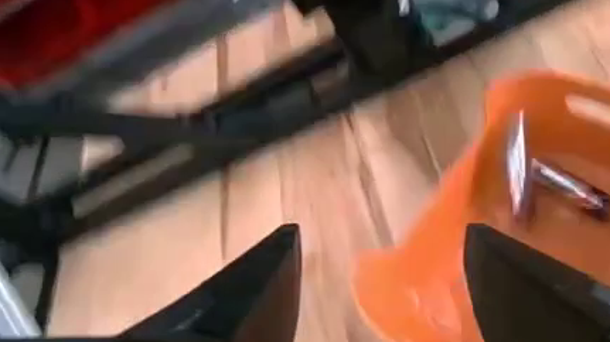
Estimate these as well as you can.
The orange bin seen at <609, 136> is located 19.3 centimeters from the end effector's fingertips.
